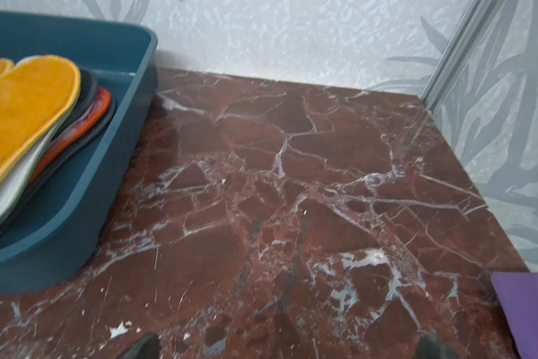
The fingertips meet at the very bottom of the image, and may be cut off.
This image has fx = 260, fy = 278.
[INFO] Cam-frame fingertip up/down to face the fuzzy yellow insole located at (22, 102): Up
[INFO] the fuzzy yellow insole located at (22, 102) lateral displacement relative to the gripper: 0.265 meters to the left
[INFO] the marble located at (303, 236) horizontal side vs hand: Right
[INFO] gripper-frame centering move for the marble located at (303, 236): 0.017 meters to the right / 0.068 meters down
